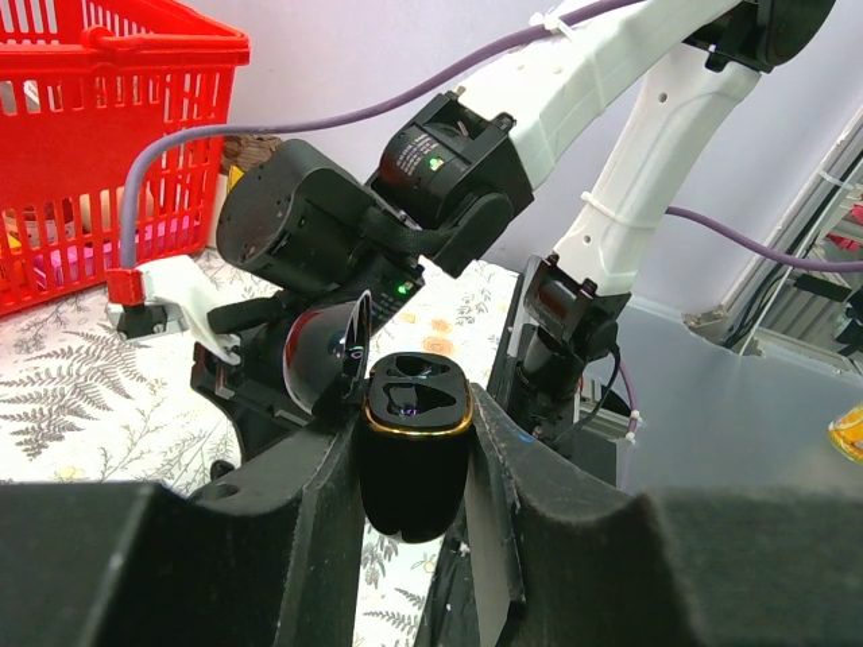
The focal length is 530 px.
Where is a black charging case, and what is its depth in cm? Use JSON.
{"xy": [415, 452], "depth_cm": 11.2}
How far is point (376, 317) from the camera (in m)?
0.32
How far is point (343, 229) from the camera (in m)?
0.28
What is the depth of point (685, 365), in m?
0.68
